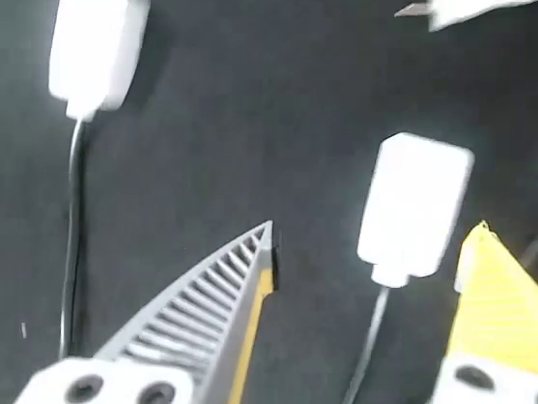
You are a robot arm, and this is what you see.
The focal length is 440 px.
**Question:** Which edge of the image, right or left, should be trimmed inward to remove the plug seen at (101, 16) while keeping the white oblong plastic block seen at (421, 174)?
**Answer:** Left.

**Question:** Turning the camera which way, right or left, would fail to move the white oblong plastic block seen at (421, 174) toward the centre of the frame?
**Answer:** Left.

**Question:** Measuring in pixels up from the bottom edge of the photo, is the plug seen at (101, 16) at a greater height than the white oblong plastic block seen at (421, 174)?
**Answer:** Yes.

